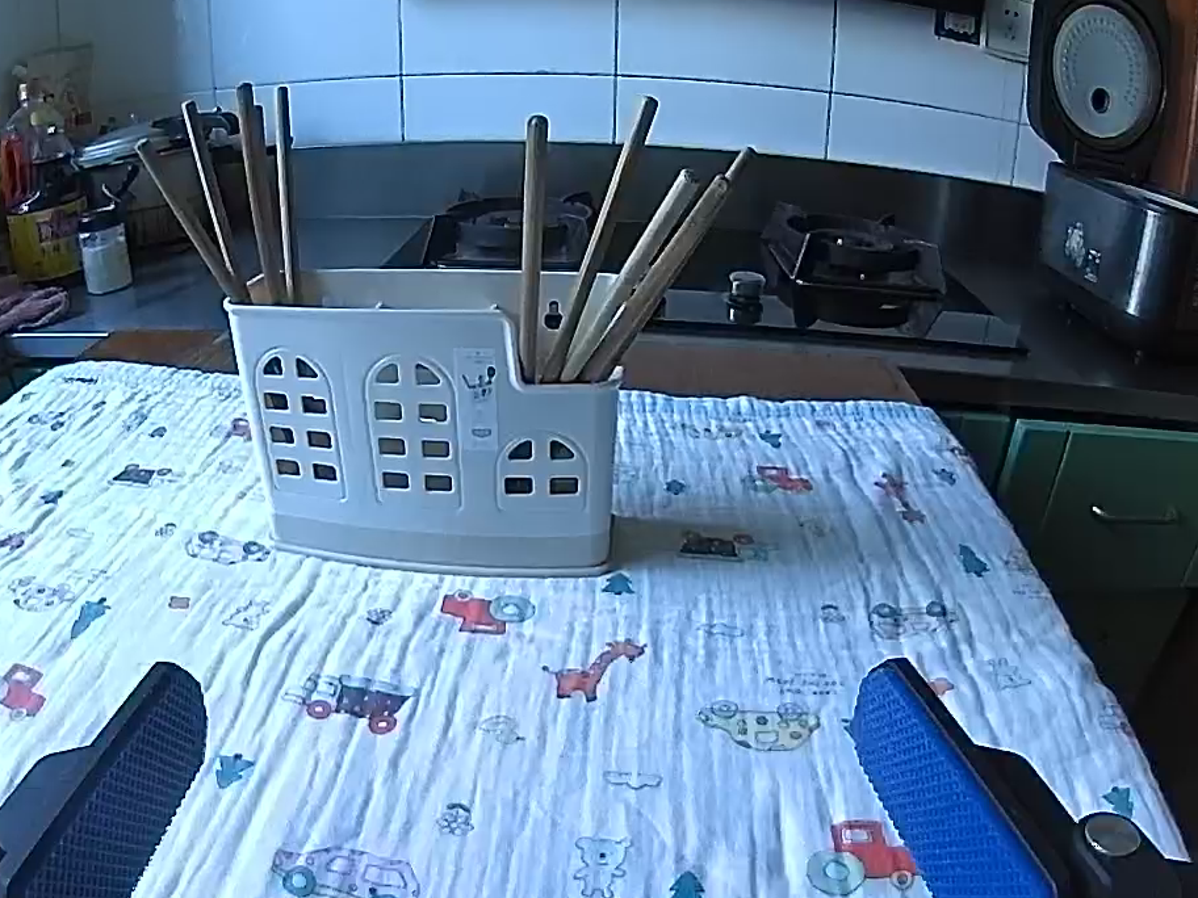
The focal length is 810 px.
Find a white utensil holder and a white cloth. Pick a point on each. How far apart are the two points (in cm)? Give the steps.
White utensil holder: at (406, 447), depth ≈ 39.0 cm
White cloth: at (494, 885), depth ≈ 25.2 cm
Offset across the image ≈ 15.9 cm
Depth offset = 39.0 - 25.2 = 13.8 cm
Total distance = √(offset across the image² + depth offset²) = √(15.9² + 13.8²) = 21.1 cm
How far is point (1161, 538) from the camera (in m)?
0.729
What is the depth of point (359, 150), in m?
1.191
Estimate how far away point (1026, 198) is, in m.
1.076
